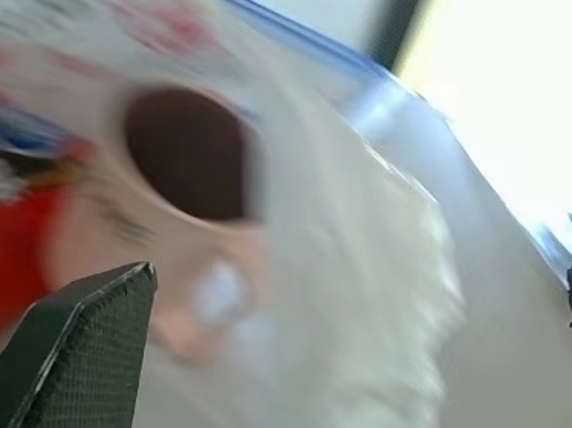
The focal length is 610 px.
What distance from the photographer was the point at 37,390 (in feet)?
0.207

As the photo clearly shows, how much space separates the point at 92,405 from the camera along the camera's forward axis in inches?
2.97

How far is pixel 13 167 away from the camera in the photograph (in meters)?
0.235

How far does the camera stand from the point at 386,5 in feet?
2.798

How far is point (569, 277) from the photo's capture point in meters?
0.099

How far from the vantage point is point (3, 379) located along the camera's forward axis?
6.5 centimetres

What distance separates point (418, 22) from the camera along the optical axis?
859 mm

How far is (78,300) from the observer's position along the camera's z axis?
3.09 inches

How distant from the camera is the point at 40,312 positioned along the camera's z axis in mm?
75
